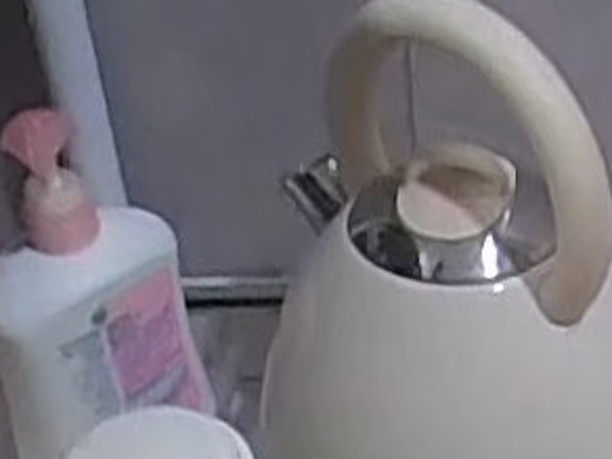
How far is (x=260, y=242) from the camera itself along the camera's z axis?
0.669 meters

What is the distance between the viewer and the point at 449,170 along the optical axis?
524mm

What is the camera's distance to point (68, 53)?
61.6 centimetres

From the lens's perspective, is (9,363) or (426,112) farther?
(426,112)

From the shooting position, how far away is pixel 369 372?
53.2 centimetres

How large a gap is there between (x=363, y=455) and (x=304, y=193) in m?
0.128

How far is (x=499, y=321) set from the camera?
0.511 metres

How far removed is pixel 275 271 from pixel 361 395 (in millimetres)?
167

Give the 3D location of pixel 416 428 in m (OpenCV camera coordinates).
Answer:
(0.045, 0.082, 0.539)

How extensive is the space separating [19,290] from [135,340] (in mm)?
57

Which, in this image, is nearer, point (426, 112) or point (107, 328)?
point (107, 328)

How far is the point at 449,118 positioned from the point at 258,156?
26.0 cm

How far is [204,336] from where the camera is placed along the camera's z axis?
28.63 inches

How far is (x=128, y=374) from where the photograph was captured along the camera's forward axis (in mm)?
617

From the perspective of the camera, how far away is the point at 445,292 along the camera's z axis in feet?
1.657

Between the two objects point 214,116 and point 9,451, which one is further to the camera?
point 214,116

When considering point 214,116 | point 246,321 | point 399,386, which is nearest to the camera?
point 399,386

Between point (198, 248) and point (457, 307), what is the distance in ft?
0.695

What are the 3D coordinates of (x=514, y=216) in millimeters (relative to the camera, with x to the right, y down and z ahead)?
(86, -5, 543)

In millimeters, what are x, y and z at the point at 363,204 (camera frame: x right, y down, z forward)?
(25, -11, 567)

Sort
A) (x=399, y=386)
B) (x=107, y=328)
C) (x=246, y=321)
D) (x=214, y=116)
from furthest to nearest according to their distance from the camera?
1. (x=214, y=116)
2. (x=246, y=321)
3. (x=107, y=328)
4. (x=399, y=386)

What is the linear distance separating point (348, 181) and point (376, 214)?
1.9cm

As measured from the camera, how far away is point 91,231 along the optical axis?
1.956ft
